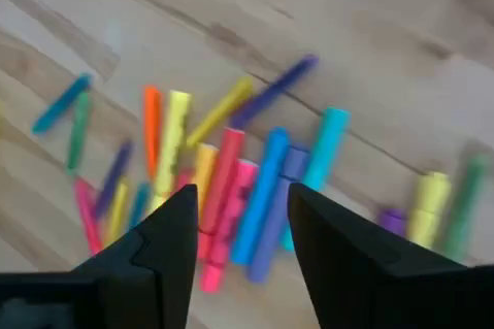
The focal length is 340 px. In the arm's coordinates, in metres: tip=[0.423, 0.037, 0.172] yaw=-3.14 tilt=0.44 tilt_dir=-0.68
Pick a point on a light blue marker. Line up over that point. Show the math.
Light blue marker: at (337, 117)
Spot straight below the gripper: (304, 150)
Error right in the picture ≈ 0.024 m
Error up in the picture ≈ 0.027 m
Picture right, in the arm's axes = (cos(yaw), sin(yaw)) = (cos(-3.14), sin(-3.14)) = (-1.000, -0.002)
Picture up, in the arm's axes = (-sin(yaw), cos(yaw)) = (0.002, -1.000)
Move = error right × picture right + error up × picture up = 0.024 × (-1.000, -0.002) + 0.027 × (0.002, -1.000) = (-0.024, -0.027) m
Target = tip + move = (0.423, 0.037) + (-0.024, -0.027) = (0.399, 0.010) m
Length of the move = √((-0.024)² + (-0.027)²) = 0.036 m
Lined up to begin with (within 0.02 m)? 0.036 ≥ 0.02, so no
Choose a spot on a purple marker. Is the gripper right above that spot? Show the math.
Purple marker: at (294, 167)
Spot straight below the gripper: (304, 150)
Error right in the picture ≈ -0.007 m
Error up in the picture ≈ -0.014 m
Picture right, in the arm's axes = (cos(yaw), sin(yaw)) = (cos(-3.14), sin(-3.14)) = (-1.000, -0.002)
Picture up, in the arm's axes = (-sin(yaw), cos(yaw)) = (0.002, -1.000)
Move = error right × picture right + error up × picture up = -0.007 × (-1.000, -0.002) + (-0.014) × (0.002, -1.000) = (0.007, 0.014) m
Target = tip + move = (0.423, 0.037) + (0.007, 0.014) = (0.430, 0.051) m
Length of the move = √(0.007² + 0.014²) = 0.016 m
Lined up (within 0.02 m)? 0.016 < 0.02, so yes
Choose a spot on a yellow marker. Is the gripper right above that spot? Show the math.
Yellow marker: at (238, 94)
Spot straight below the gripper: (304, 150)
Error right in the picture ≈ -0.056 m
Error up in the picture ≈ 0.045 m
Picture right, in the arm's axes = (cos(yaw), sin(yaw)) = (cos(-3.14), sin(-3.14)) = (-1.000, -0.002)
Picture up, in the arm's axes = (-sin(yaw), cos(yaw)) = (0.002, -1.000)
Move = error right × picture right + error up × picture up = -0.056 × (-1.000, -0.002) + 0.045 × (0.002, -1.000) = (0.056, -0.045) m
Target = tip + move = (0.423, 0.037) + (0.056, -0.045) = (0.479, -0.008) m
Length of the move = √(0.056² + (-0.045)²) = 0.072 m
Lined up (within 0.02 m)? 0.072 ≥ 0.02, so no
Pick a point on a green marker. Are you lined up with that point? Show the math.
Green marker: at (78, 131)
Spot straight below the gripper: (304, 150)
Error right in the picture ≈ -0.219 m
Error up in the picture ≈ 0.010 m
Picture right, in the arm's axes = (cos(yaw), sin(yaw)) = (cos(-3.14), sin(-3.14)) = (-1.000, -0.002)
Picture up, in the arm's axes = (-sin(yaw), cos(yaw)) = (0.002, -1.000)
Move = error right × picture right + error up × picture up = -0.219 × (-1.000, -0.002) + 0.010 × (0.002, -1.000) = (0.219, -0.010) m
Target = tip + move = (0.423, 0.037) + (0.219, -0.010) = (0.642, 0.027) m
Length of the move = √(0.219² + (-0.010)²) = 0.219 m
Lined up (within 0.02 m)? 0.219 ≥ 0.02, so no
